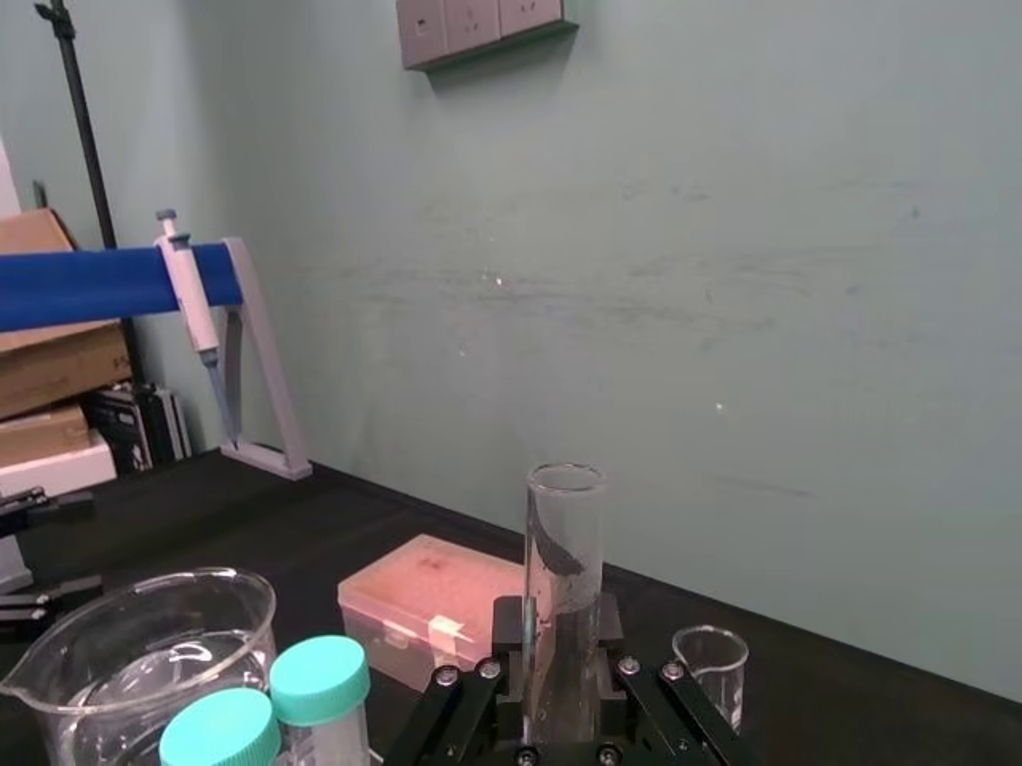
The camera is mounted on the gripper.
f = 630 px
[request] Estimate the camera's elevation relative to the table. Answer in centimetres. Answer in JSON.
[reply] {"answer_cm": 28.2}
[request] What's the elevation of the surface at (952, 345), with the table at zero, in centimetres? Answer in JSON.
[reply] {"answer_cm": 14.3}
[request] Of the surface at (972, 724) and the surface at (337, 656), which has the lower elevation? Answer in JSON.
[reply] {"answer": "surface at (972, 724)"}
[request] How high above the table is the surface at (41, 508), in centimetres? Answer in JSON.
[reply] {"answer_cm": 12.3}
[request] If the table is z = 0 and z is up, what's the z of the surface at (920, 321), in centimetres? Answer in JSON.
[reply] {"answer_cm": 16.3}
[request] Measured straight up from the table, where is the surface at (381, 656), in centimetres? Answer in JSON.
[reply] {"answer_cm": 1.7}
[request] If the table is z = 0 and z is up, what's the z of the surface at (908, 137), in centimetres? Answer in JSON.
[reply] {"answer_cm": 32.5}
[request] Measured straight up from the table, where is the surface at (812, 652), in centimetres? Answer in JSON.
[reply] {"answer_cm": 0.0}
